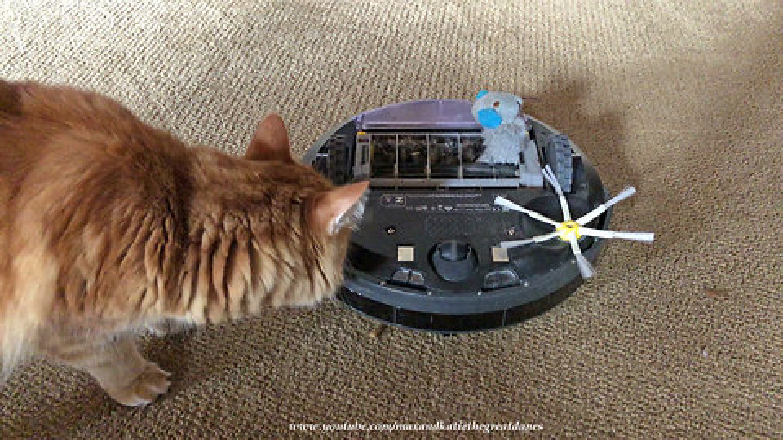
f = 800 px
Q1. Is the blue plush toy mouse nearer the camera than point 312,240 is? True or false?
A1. False.

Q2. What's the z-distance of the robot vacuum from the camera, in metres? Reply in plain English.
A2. The range from the camera to the robot vacuum is 0.847 m.

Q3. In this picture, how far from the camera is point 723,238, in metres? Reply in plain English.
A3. Relative to the camera, point 723,238 sits at a depth of 0.980 m.

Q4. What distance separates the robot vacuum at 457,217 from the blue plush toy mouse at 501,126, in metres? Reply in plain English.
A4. The direct distance between the robot vacuum at 457,217 and the blue plush toy mouse at 501,126 works out to 0.119 m.

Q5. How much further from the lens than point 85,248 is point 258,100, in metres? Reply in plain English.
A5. Along the viewing axis, point 258,100 lies beyond point 85,248 by 0.497 m.

